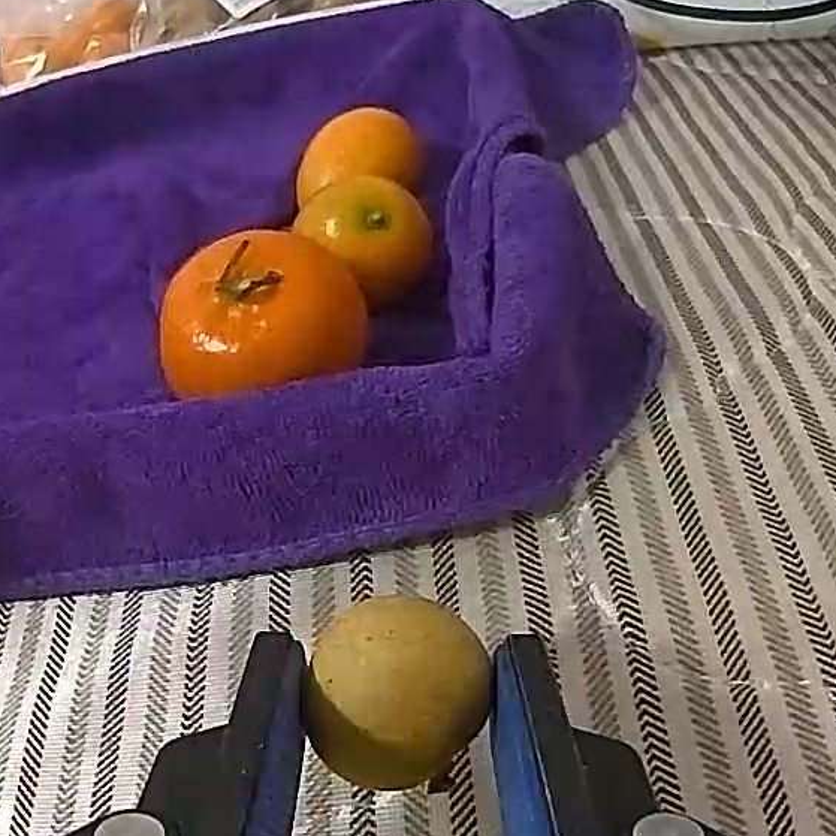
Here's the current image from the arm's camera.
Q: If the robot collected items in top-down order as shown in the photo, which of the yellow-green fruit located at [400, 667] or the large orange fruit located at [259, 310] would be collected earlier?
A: the large orange fruit
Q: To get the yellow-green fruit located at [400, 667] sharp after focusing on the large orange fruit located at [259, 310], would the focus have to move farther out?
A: no
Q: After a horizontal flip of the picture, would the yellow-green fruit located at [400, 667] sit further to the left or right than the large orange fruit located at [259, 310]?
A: left
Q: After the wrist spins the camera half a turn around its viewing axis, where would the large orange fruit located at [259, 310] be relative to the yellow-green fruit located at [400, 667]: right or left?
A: right
